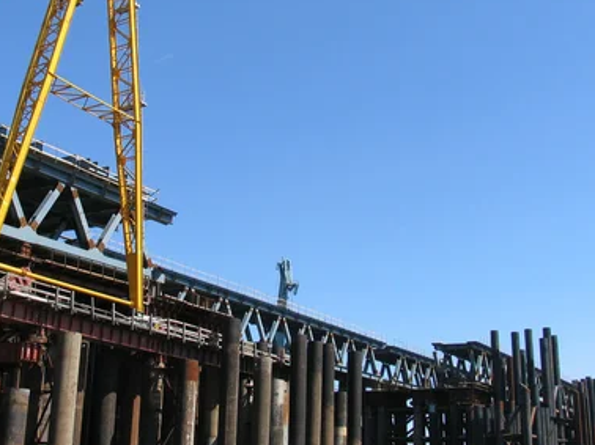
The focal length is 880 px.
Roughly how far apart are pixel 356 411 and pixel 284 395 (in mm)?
11745

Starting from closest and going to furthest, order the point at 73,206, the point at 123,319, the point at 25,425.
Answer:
the point at 25,425 < the point at 123,319 < the point at 73,206

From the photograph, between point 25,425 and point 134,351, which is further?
point 134,351

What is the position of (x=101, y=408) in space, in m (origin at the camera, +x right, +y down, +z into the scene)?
(-10.76, 10.21, 48.07)

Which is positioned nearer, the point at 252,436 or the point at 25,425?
the point at 25,425

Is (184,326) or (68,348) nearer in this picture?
(68,348)

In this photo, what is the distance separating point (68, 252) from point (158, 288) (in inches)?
310

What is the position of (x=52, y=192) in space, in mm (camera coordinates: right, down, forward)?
(-16352, -1994, 58207)

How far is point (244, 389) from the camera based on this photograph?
63.9m

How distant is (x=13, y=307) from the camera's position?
44545 mm

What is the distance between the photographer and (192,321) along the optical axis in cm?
6142

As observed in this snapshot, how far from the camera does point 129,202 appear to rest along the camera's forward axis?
62.5 meters

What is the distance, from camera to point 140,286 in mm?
58361

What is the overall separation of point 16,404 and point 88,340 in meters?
8.20

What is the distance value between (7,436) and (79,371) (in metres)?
9.02

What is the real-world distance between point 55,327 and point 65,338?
113 inches

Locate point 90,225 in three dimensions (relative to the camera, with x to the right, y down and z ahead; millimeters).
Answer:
(-17384, 271, 73372)

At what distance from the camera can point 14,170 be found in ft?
168

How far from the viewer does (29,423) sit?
141 feet

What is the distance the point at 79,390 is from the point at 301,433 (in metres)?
17.1

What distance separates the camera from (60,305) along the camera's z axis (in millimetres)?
45928

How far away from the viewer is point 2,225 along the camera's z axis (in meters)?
51.6

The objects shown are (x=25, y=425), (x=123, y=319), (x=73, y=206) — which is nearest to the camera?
(x=25, y=425)
